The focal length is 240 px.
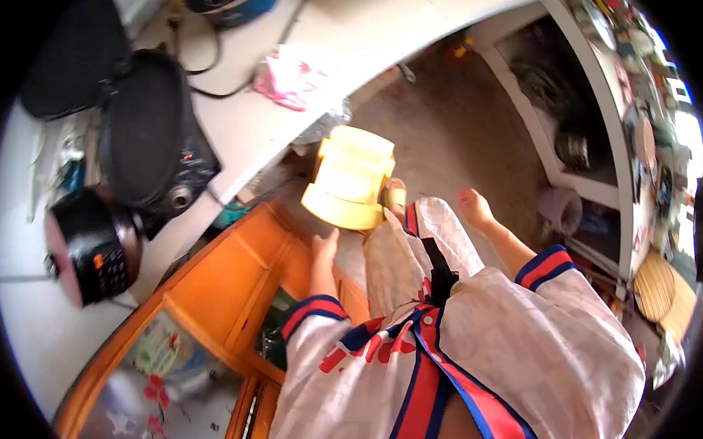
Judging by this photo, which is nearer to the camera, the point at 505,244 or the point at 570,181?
the point at 505,244

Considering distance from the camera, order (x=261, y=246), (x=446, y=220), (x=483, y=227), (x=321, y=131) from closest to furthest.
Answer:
(x=483, y=227)
(x=446, y=220)
(x=261, y=246)
(x=321, y=131)

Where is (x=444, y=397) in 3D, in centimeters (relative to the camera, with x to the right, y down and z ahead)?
(9.0, 17.0, 16.6)

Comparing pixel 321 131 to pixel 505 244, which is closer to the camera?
pixel 505 244

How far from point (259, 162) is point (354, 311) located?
75.0cm

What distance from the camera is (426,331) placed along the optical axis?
0.970ft

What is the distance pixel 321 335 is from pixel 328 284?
15.6 centimetres

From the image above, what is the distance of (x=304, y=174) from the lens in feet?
3.720

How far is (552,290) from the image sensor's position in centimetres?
23.0

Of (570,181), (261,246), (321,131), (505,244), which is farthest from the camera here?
(570,181)

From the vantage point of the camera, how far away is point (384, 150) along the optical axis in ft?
3.043

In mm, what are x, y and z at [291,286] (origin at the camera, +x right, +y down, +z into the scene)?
(-202, 227, 757)

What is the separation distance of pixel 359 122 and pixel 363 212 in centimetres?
55.2

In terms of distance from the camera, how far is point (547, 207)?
45.55 inches

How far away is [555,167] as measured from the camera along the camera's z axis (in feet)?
3.385

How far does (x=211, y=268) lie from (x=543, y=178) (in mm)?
1791

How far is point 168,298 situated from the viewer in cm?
34.4

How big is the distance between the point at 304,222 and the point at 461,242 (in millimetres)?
744

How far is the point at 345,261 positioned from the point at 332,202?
22.38 inches

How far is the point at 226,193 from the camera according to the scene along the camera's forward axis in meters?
0.433

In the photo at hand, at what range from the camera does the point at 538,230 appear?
1.336 m

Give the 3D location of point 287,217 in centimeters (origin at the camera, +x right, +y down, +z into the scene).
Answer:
(-30.0, -1.2, 107.8)

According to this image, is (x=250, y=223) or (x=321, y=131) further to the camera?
(x=321, y=131)
